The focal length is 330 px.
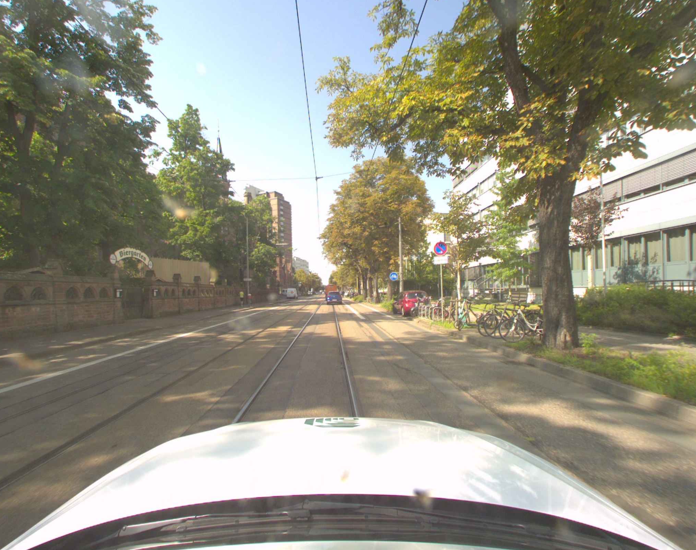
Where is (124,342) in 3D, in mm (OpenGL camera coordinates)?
(-7785, -2291, -10932)

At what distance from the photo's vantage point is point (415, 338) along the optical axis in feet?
34.3

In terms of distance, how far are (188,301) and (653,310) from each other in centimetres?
2536

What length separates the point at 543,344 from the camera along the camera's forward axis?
7887 millimetres

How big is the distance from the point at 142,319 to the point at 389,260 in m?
19.1

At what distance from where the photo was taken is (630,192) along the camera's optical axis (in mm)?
18431

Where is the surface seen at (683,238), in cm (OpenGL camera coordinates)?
(1491, 155, -1602)

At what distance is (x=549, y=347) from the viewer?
7722 mm

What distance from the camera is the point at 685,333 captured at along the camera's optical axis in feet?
30.9

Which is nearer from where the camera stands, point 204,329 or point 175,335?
point 175,335

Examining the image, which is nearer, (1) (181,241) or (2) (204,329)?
(2) (204,329)

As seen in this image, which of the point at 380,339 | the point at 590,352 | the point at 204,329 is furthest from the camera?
the point at 204,329

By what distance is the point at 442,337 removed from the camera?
1083 cm

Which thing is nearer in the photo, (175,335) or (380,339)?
(380,339)

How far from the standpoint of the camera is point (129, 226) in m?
20.1

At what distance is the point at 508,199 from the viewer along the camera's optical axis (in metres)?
9.63

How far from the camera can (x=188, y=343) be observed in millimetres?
9976

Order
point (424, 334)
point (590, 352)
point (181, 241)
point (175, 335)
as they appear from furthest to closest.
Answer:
point (181, 241), point (175, 335), point (424, 334), point (590, 352)

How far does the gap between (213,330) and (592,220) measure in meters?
17.7

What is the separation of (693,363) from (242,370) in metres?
6.84

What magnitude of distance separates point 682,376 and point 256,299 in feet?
151

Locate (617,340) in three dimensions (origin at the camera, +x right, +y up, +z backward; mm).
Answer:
(6950, -1688, -9065)

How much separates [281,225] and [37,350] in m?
42.8
